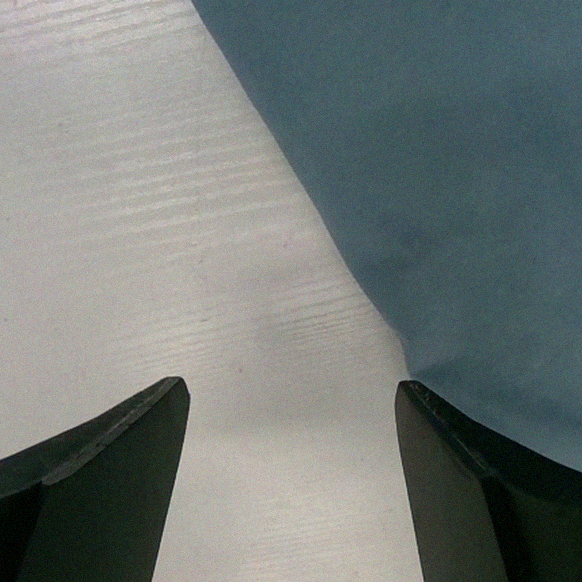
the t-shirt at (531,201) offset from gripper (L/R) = Right 83 mm.
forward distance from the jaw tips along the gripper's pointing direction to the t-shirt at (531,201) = 71 mm.
